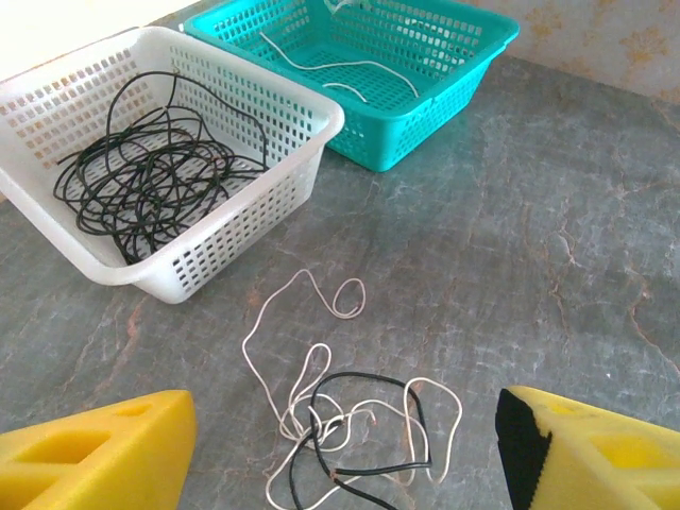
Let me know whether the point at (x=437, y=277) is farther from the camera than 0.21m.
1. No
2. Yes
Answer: 2.
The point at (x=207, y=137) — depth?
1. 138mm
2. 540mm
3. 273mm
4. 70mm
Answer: 2.
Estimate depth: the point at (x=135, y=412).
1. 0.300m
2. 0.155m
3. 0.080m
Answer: 3.
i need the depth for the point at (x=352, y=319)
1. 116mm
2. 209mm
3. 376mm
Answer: 3.
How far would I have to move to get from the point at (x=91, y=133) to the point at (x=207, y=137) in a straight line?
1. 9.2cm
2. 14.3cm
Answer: 2.
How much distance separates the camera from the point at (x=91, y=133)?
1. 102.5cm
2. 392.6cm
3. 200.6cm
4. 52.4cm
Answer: 4.
